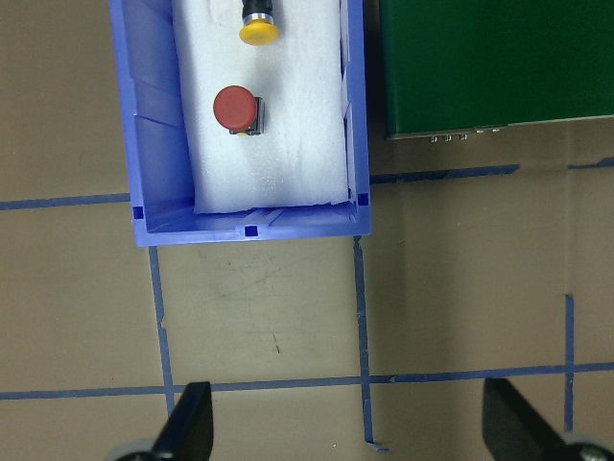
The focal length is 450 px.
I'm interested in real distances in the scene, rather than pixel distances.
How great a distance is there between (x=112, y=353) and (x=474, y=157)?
0.497 meters

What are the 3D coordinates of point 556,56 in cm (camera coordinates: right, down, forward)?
(23.1, -16.8, 42.5)

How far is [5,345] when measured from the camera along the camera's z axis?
22.16 inches

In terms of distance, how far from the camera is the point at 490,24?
0.424 metres

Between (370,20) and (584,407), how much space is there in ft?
1.750

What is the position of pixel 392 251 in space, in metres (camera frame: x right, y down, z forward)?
(0.091, 0.023, 0.524)

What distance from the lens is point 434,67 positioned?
0.430 meters

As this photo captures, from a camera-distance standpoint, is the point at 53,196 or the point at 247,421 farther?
the point at 247,421

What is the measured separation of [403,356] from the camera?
0.550 m

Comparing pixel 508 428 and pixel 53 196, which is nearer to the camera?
pixel 508 428

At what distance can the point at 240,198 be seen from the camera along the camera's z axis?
0.488 m

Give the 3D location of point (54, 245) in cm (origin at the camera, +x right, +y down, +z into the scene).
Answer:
(-31.5, 1.7, 53.7)

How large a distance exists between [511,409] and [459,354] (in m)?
0.449

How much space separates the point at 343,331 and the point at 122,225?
0.968ft

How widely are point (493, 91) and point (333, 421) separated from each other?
16.85 inches

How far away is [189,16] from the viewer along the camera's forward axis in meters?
0.464

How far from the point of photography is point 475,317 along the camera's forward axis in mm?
538

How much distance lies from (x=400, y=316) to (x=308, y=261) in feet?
0.427

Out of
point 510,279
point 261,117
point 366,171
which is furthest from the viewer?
point 510,279

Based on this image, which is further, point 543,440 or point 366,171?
point 366,171

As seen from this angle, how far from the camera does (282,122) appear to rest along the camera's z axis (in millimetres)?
475

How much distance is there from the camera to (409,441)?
0.574 meters

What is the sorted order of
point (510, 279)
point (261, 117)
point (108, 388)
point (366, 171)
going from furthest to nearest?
point (108, 388), point (510, 279), point (261, 117), point (366, 171)
